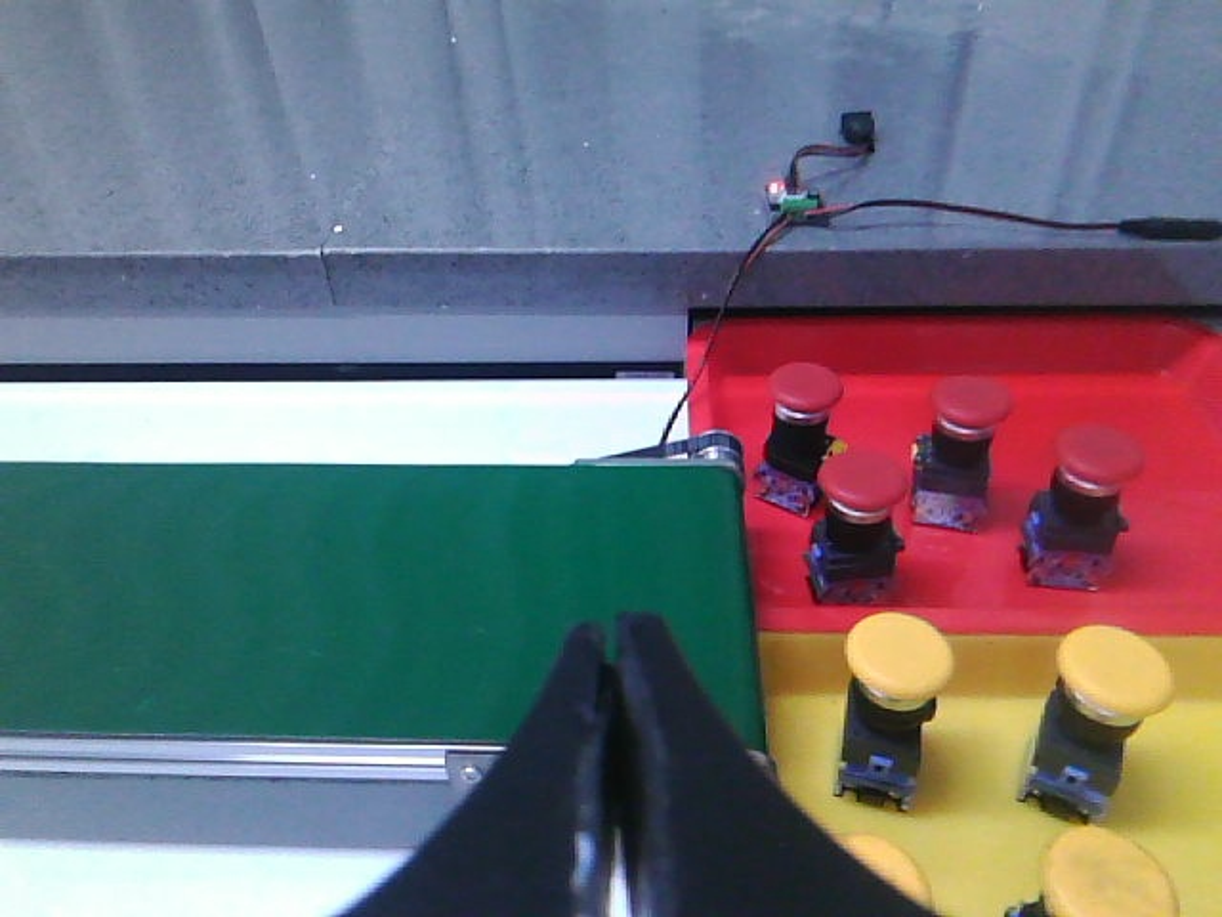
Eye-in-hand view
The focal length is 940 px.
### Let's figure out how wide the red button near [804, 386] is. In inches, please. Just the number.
1.4

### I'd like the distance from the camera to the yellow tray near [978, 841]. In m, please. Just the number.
0.363

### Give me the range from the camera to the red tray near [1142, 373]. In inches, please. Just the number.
23.3

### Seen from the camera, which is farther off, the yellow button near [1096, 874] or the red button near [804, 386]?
red button

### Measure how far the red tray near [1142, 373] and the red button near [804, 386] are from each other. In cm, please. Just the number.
26.8

